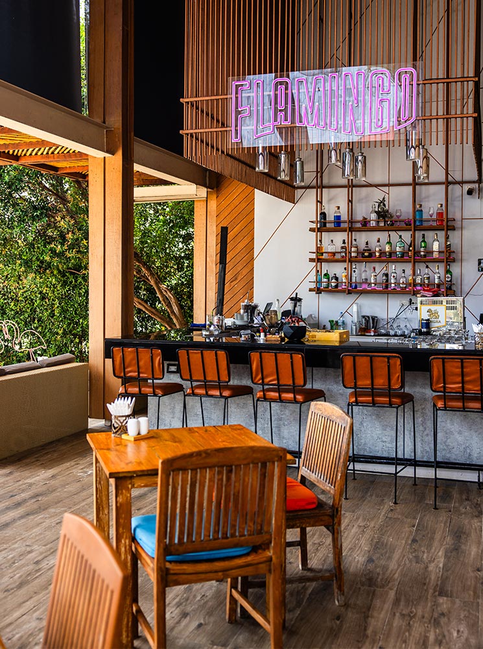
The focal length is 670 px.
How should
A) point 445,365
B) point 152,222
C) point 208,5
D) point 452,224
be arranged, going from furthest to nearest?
point 152,222
point 452,224
point 208,5
point 445,365

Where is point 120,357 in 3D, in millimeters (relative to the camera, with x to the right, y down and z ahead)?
(-1051, 290, 5844)

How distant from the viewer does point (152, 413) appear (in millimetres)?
6348

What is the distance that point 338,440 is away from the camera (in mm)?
3117

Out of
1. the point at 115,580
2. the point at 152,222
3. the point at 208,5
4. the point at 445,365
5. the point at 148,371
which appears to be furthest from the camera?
the point at 152,222

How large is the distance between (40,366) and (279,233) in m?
4.29

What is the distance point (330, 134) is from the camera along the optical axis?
6141mm

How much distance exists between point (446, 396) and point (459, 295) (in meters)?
4.48

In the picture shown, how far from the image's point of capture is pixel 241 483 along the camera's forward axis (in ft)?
8.05

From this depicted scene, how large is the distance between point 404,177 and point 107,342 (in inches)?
198

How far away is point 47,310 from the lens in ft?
43.7

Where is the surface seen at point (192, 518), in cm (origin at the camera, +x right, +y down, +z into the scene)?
(-18, 70, 244)

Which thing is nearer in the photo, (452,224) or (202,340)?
(202,340)

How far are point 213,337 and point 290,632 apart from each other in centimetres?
354

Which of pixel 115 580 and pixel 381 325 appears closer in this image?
pixel 115 580

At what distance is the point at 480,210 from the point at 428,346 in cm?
432

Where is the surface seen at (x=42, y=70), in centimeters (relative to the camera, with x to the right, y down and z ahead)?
(-190, -243, 645)

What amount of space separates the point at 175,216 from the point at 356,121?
27.6ft

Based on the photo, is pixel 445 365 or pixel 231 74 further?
pixel 231 74

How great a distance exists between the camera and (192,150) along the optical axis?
22.2 ft

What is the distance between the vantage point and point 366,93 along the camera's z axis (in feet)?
19.8

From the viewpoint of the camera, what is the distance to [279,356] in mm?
5219

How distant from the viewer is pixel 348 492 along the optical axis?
5172 mm
